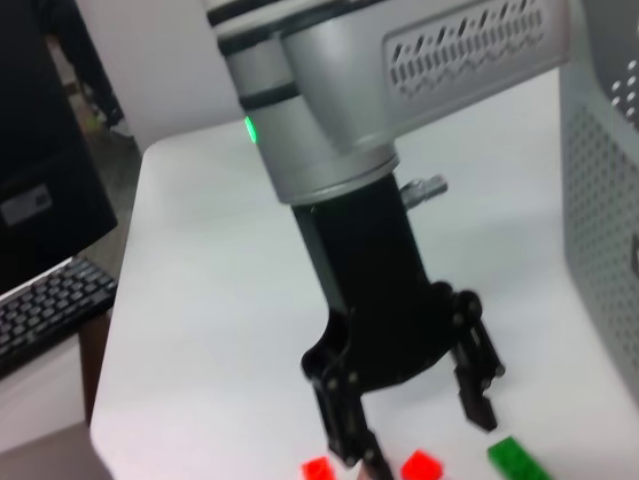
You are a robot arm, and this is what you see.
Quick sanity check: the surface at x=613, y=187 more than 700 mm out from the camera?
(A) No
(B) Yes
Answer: A
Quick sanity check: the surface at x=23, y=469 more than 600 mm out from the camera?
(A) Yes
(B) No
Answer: A
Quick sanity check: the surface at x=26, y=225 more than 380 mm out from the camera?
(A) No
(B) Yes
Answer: B
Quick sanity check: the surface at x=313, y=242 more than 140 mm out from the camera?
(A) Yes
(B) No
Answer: A
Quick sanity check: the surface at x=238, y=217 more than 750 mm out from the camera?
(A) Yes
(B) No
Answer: B
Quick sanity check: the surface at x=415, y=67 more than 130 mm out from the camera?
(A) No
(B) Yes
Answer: B
